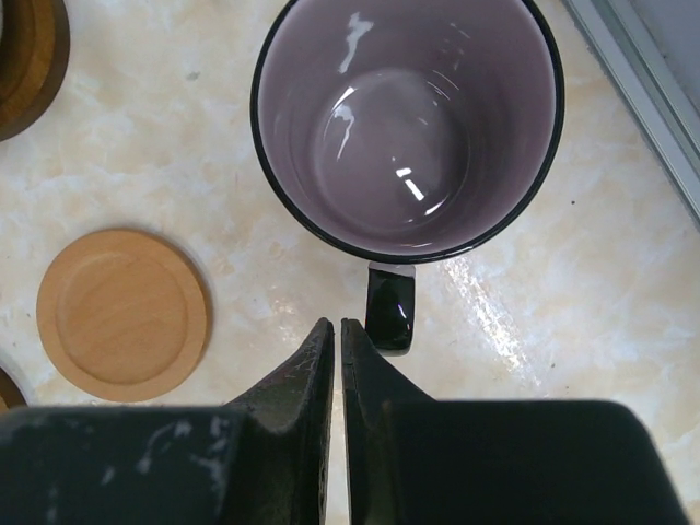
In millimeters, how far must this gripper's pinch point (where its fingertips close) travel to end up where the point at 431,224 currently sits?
76

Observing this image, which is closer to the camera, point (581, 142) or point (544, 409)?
point (544, 409)

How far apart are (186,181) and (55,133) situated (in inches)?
2.85

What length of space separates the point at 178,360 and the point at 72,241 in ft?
0.275

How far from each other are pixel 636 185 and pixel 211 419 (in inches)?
9.43

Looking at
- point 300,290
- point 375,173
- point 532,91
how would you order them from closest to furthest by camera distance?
point 532,91 < point 375,173 < point 300,290

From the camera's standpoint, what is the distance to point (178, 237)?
21.9 cm

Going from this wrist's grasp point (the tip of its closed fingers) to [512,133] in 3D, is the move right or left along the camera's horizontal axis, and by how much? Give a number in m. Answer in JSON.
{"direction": "right", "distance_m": 0.059}

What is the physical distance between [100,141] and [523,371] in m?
0.247

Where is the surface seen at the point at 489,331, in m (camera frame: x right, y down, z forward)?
(0.071, 0.033, 0.218)

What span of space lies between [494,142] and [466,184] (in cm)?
3.5

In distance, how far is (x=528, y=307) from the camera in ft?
0.710

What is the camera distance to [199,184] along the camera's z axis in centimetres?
21.7

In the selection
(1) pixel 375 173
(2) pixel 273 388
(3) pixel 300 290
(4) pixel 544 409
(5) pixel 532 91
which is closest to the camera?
(4) pixel 544 409

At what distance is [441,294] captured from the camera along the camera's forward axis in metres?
0.217

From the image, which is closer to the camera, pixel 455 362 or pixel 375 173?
pixel 375 173

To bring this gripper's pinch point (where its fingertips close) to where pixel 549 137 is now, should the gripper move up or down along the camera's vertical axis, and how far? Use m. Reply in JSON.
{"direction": "up", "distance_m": 0.057}

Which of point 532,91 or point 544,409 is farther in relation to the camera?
point 532,91

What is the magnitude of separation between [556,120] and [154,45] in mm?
194

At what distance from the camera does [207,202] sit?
0.714 feet

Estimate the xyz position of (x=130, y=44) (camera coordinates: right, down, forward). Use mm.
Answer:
(-110, -112, 213)

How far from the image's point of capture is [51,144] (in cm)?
21.8

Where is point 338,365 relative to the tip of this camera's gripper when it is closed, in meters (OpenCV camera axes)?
(-0.002, 0.031, 0.072)

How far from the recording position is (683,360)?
8.51 inches

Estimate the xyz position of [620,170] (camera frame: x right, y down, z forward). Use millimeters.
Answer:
(134, -48, 210)

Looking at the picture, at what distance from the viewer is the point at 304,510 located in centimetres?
6.5

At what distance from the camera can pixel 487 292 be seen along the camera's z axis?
21.7 cm
